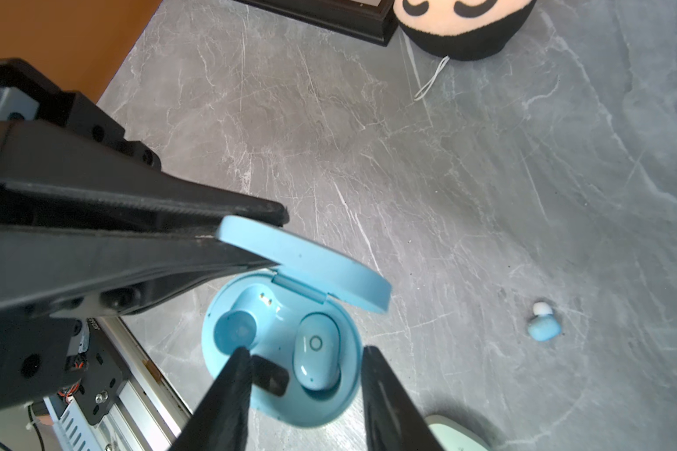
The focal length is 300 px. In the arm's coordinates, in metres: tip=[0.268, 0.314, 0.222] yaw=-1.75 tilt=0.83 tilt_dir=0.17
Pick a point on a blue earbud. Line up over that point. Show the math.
Blue earbud: at (316, 342)
Where the gripper would land: (304, 359)
Offset right in the image ≈ 0.004 m
Offset up in the image ≈ 0.005 m
Image right, in the arm's axes = (cos(yaw), sin(yaw)) = (cos(-1.75), sin(-1.75)) = (-0.178, -0.984)
Image up, in the arm's axes = (-sin(yaw), cos(yaw)) = (0.984, -0.178)
Move = offset right × image right + offset up × image up = 0.004 × (-0.178, -0.984) + 0.005 × (0.984, -0.178) = (0.004, -0.005) m
New position = tip + move = (0.268, 0.314) + (0.004, -0.005) = (0.272, 0.309) m
Length of the move = √(0.004² + (-0.005)²) = 0.006 m
Lined up before the move (within 0.02 m)? 0.006 < 0.02, so yes
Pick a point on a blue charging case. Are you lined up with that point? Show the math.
Blue charging case: at (258, 311)
Where the gripper would land: (304, 359)
Offset right in the image ≈ -0.020 m
Offset up in the image ≈ 0.013 m
Image right, in the arm's axes = (cos(yaw), sin(yaw)) = (cos(-1.75), sin(-1.75)) = (-0.178, -0.984)
Image up, in the arm's axes = (-sin(yaw), cos(yaw)) = (0.984, -0.178)
Move = offset right × image right + offset up × image up = -0.020 × (-0.178, -0.984) + 0.013 × (0.984, -0.178) = (0.016, 0.017) m
New position = tip + move = (0.268, 0.314) + (0.016, 0.017) = (0.284, 0.331) m
Length of the move = √(0.016² + 0.017²) = 0.023 m
Lined up (within 0.02 m)? 0.023 ≥ 0.02, so no
